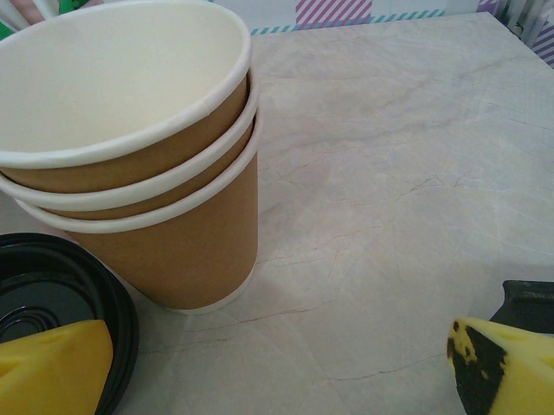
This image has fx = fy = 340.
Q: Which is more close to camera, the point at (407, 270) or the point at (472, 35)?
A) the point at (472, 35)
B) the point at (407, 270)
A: B) the point at (407, 270)
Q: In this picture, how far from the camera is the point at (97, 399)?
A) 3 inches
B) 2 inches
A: A) 3 inches
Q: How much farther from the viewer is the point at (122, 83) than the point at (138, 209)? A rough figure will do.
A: 2 inches
